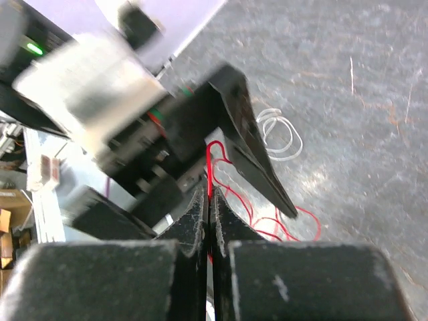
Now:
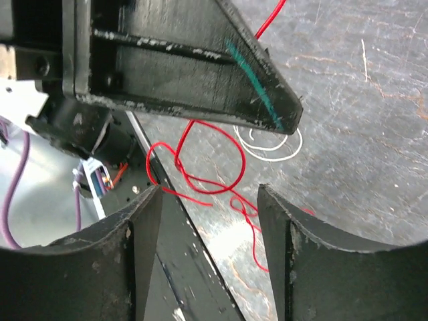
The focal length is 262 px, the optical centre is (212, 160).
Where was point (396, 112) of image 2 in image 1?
[373, 119]
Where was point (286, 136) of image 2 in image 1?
[291, 140]
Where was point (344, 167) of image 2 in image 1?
[333, 163]
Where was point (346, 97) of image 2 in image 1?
[336, 107]
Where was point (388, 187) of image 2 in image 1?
[363, 177]
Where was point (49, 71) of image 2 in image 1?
moved
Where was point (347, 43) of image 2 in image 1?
[339, 60]
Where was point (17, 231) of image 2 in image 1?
hidden
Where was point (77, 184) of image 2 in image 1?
hidden
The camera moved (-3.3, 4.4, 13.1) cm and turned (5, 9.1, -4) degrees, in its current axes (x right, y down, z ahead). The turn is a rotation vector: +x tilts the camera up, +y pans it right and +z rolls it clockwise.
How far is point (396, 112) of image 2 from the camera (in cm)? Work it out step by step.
Same point in image 1: (373, 119)
Lens distortion: small
Corrected for the turn = (373, 119) rotated by (-5, -9.1, 4) degrees = (321, 153)
Shift in x = 321 - 396 = -75 px
Pixels from centre = 321 - 212 = 109 px
Depth = (focal length * move right - pixels from centre * move ahead) / shift = (262 * (-3.3) - 109 * 13.1) / (-75) = (-864.6 - 1427.9) / (-75) = -2292.5 / (-75) = 30.6 cm
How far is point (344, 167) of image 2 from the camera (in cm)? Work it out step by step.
Same point in image 1: (333, 163)
Lens distortion: small
Corrected for the turn = (333, 163) rotated by (-5, -9.1, 4) degrees = (285, 192)
Shift in x = 285 - 344 = -59 px
Pixels from centre = 285 - 212 = 73 px
Depth = (focal length * move right - pixels from centre * move ahead) / shift = (262 * (-3.3) - 73 * 13.1) / (-59) = (-864.6 - 956.3) / (-59) = -1820.9 / (-59) = 30.9 cm
